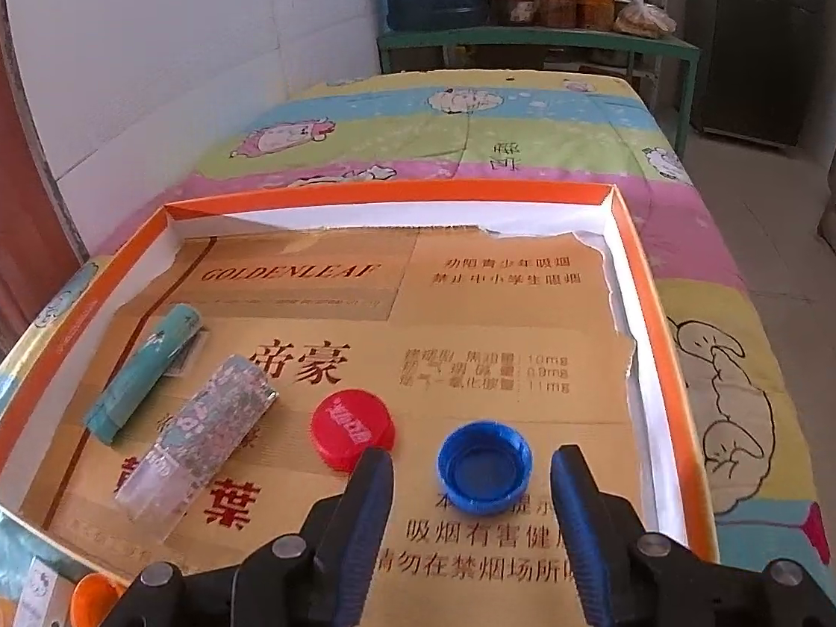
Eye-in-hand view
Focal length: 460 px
the blue cap width across: 3.1 centimetres
camera depth of the blue cap: 15.1 centimetres
